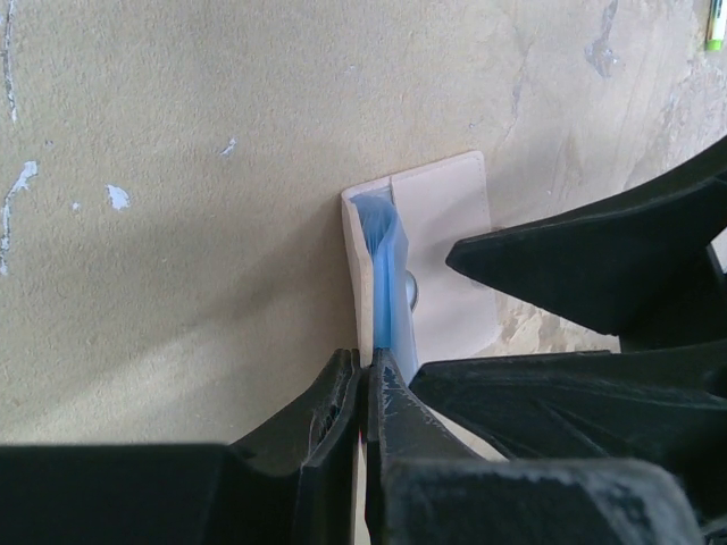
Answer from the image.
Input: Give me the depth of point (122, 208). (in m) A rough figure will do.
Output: 0.15
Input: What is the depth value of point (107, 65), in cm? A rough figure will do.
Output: 13
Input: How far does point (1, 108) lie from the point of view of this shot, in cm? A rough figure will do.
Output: 12
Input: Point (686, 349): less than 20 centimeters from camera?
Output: yes
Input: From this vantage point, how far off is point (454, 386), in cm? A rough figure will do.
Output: 13
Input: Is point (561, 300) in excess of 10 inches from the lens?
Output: no
